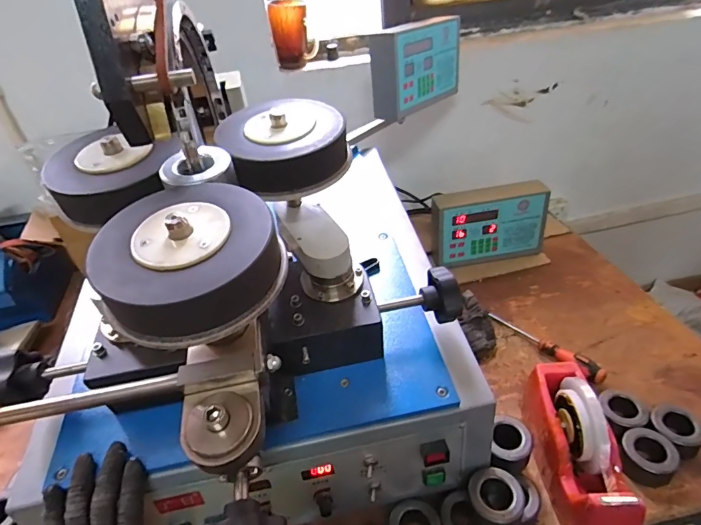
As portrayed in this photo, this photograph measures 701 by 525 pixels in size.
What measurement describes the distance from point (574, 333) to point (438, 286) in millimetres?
406

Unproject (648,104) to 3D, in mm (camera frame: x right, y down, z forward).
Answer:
(751, -399, 1075)

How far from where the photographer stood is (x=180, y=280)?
0.284 m

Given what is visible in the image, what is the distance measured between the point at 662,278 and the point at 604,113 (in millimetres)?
708

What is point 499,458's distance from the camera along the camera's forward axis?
521 mm

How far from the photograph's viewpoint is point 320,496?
482 mm

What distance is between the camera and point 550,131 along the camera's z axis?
3.528ft

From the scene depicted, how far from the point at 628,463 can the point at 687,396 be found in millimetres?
174

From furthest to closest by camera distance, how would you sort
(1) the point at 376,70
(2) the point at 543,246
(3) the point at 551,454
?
1. (2) the point at 543,246
2. (1) the point at 376,70
3. (3) the point at 551,454

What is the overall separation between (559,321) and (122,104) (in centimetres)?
73.6

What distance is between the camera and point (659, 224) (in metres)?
1.396

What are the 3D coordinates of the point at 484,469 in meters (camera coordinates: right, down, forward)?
(0.157, 0.243, 0.499)

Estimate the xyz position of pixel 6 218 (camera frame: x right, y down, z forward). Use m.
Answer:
(-0.753, -0.097, 0.932)

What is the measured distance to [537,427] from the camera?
1.849 feet

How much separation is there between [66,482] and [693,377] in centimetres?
81.5

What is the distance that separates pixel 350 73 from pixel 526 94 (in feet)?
1.380

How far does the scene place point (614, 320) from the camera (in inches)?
29.25

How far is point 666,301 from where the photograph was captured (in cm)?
135.8

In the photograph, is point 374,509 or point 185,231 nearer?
point 185,231

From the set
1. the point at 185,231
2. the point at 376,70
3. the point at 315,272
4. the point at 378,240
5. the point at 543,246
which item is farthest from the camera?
the point at 543,246

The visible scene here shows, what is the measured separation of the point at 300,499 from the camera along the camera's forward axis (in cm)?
52.0

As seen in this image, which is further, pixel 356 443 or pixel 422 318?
pixel 422 318

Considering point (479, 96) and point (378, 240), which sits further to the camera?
point (479, 96)
